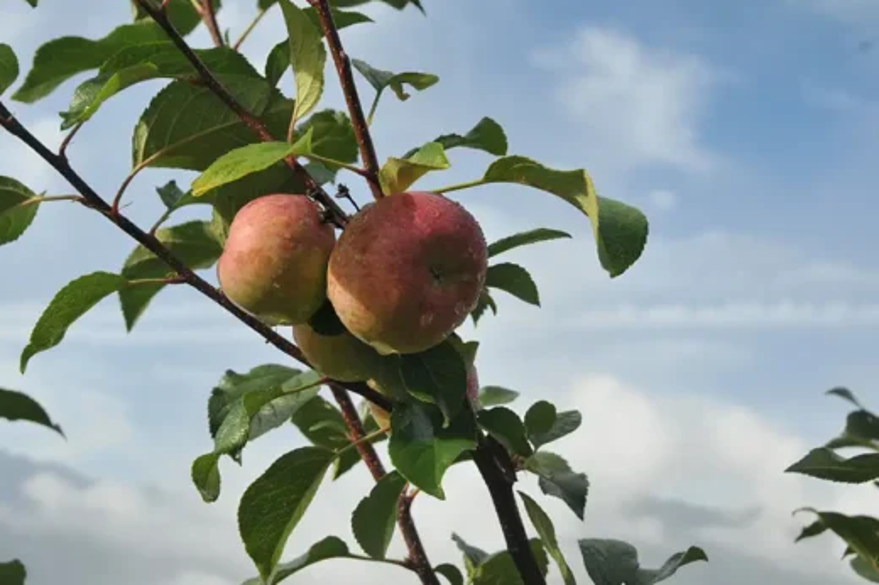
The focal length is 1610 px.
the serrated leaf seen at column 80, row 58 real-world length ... 8 cm
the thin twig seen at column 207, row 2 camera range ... 97 cm
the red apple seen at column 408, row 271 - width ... 7 cm
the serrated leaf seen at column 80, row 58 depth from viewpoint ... 81 cm
